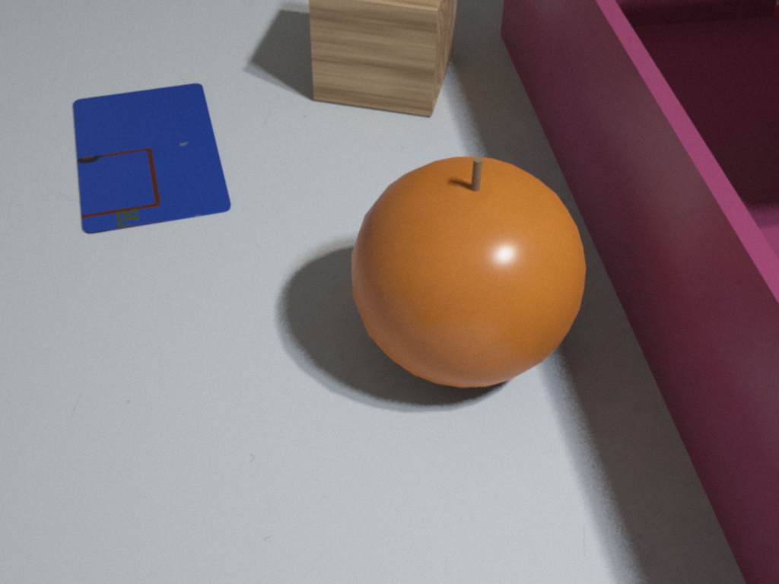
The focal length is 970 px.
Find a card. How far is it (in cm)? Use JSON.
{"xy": [147, 158], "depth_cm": 38.1}
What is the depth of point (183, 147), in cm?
38.6
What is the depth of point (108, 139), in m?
0.389
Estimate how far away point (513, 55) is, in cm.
43.1
